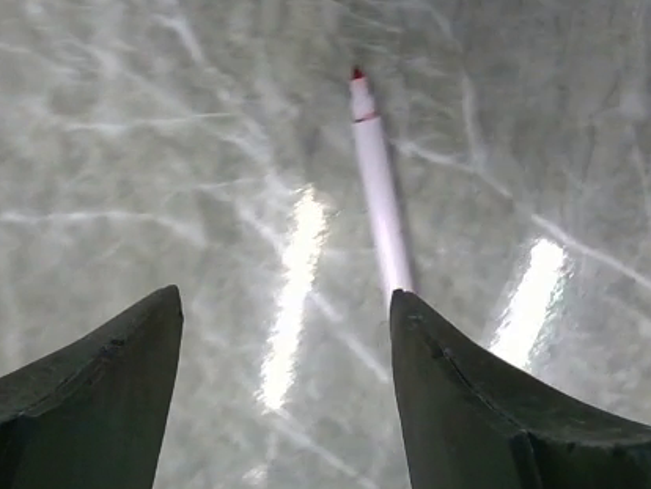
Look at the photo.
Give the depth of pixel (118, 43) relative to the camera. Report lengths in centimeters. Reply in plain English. The distance between the lens and pixel (118, 43) is 19.8 centimeters.
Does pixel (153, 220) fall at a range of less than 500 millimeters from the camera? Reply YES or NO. YES
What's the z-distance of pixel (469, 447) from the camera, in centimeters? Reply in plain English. Pixel (469, 447) appears at a camera distance of 7.7 centimeters.
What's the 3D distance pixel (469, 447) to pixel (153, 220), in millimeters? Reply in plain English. The direct distance between pixel (469, 447) and pixel (153, 220) works out to 167 millimeters.
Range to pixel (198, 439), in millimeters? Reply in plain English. Looking through the camera, pixel (198, 439) is about 255 millimeters away.
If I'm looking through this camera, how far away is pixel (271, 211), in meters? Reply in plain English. Pixel (271, 211) appears at a camera distance of 0.209 meters.
